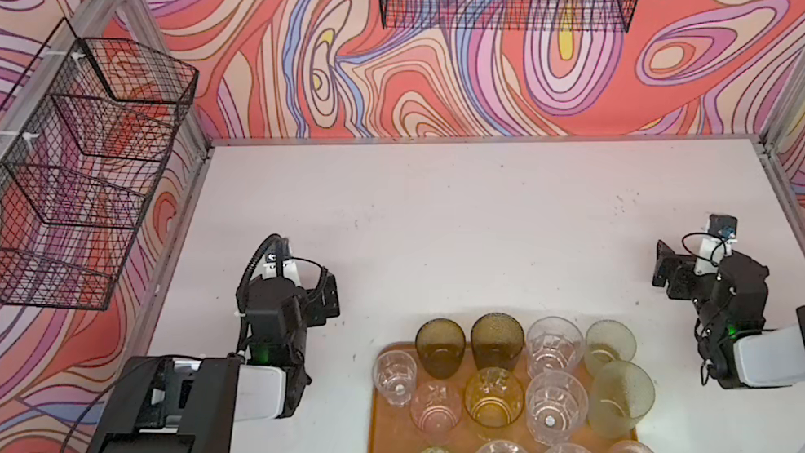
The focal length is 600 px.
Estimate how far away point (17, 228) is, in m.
0.716
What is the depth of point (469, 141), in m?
1.262
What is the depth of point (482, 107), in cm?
122.0
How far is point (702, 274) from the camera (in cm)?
87.1
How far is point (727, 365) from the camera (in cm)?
74.7
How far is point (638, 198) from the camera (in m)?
1.139
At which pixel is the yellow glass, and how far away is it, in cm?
(494, 398), 87.9 cm
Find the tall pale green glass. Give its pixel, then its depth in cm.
(621, 395), 87.6 cm
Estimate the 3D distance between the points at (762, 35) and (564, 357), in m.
0.690
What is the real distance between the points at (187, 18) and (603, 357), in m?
0.898
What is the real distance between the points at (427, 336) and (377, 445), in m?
0.165
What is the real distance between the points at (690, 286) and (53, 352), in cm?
91.0
